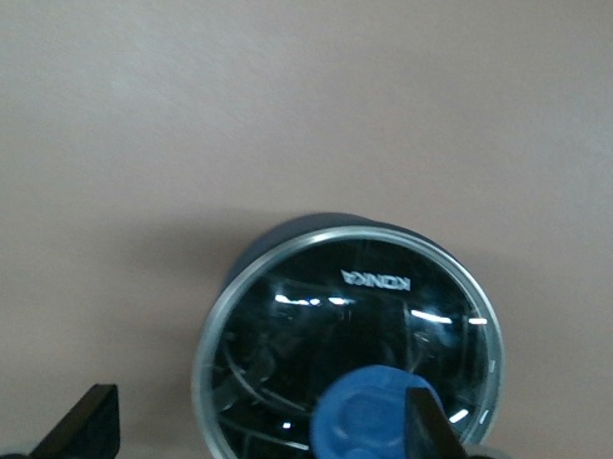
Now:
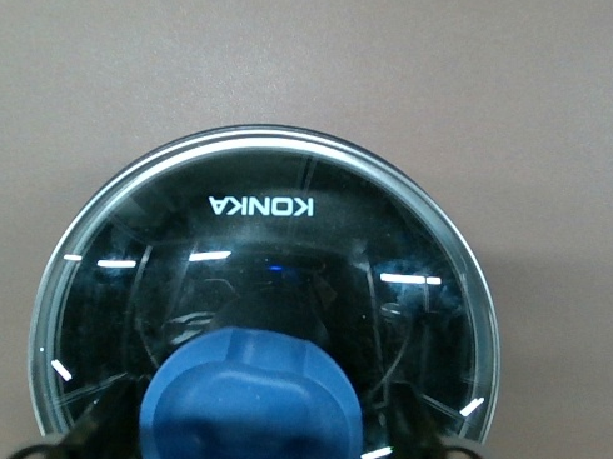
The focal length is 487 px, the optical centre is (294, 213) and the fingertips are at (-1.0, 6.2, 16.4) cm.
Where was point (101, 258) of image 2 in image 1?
[260, 302]
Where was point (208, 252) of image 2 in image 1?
[339, 306]
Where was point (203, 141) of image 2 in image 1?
[336, 231]
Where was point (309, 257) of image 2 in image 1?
[404, 314]
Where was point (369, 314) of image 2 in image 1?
[437, 354]
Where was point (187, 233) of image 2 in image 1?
[324, 292]
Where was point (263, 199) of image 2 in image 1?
[377, 276]
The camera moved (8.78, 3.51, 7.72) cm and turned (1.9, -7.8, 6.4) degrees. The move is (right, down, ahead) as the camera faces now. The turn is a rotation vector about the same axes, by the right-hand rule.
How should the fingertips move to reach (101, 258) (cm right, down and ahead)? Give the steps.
Same point in image 1: (260, 302)
Lens distortion: small
Without the rotation = (260, 302) rotated by (-1.9, 7.8, -6.4) degrees = (337, 318)
Parallax in x = 337 - 101 = 236 px
Pixels from centre = 337 - 294 = 43 px
Depth = (focal length * move right - pixels from centre * move ahead) / parallax = (487 * 8.78 - 43 * 7.72) / 236 = (4275.86 - 331.96) / 236 = 3943.9 / 236 = 16.7 cm
Right of the camera = (x - centre x) * depth / focal length = (101 - 294) * 16.7 / 487 = -6.6 cm
Down from the camera = (y - centre y) * depth / focal length = (258 - 213) * 16.7 / 487 = 1.5 cm
From the fingertips = (right, down, depth) - fingertips = (-6.6, 1.5, 16.7) - (-1.0, 6.2, 16.4) = (-5.6, -4.7, 0.3) cm
If I closed now, would that point be between the fingertips? no
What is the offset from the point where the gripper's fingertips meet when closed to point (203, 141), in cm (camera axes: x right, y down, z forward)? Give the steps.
Same point in image 1: (336, 231)
Lens distortion: small
Without the rotation = (336, 231) rotated by (-1.9, 7.8, -6.4) degrees = (407, 239)
Parallax in x = 407 - 203 = 204 px
Pixels from centre = 407 - 294 = 113 px
Depth = (focal length * move right - pixels from centre * move ahead) / parallax = (487 * 8.78 - 113 * 7.72) / 204 = (4275.86 - 872.36) / 204 = 3403.5 / 204 = 16.7 cm
Right of the camera = (x - centre x) * depth / focal length = (203 - 294) * 16.7 / 487 = -3.1 cm
Down from the camera = (y - centre y) * depth / focal length = (141 - 213) * 16.7 / 487 = -2.5 cm
From the fingertips = (right, down, depth) - fingertips = (-3.1, -2.5, 16.7) - (-1.0, 6.2, 16.4) = (-2.1, -8.7, 0.3) cm
If I closed now, would that point be between the fingertips? no
